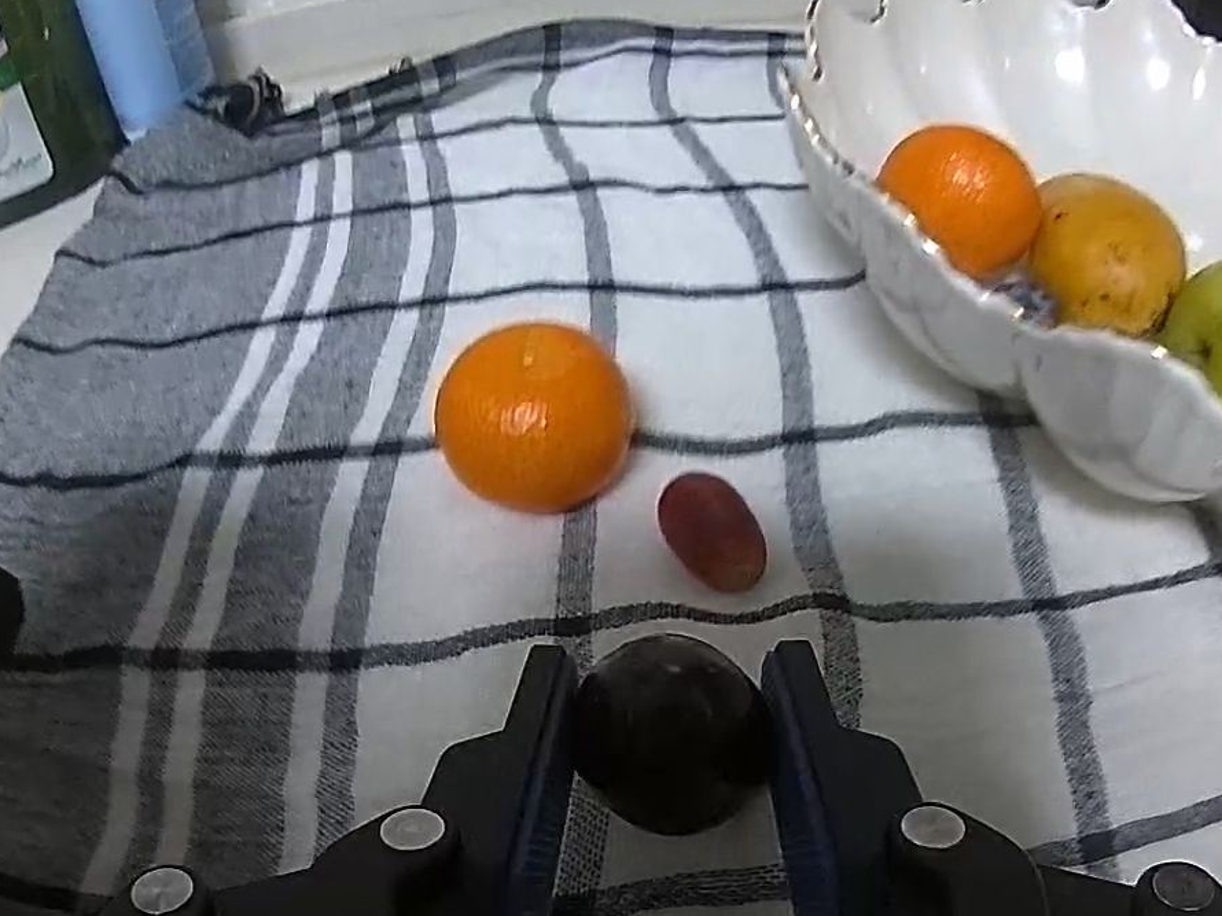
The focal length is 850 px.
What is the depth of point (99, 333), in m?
0.260
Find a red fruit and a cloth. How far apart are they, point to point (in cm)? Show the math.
Red fruit: pixel (711, 530), depth ≈ 18.0 cm
Cloth: pixel (1137, 670), depth ≈ 16.3 cm
Offset in the image plane ≈ 10.0 cm
Depth offset = 18.0 − 16.3 = 1.7 cm
Distance = √(offset in the image plane² + depth offset²) = √(10.0² + 1.7²) = 10.1 cm
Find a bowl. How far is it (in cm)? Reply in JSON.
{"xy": [1178, 464], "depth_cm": 14.6}
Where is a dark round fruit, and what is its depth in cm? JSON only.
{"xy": [673, 732], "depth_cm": 10.4}
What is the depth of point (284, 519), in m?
0.201
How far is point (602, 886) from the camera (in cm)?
14.0
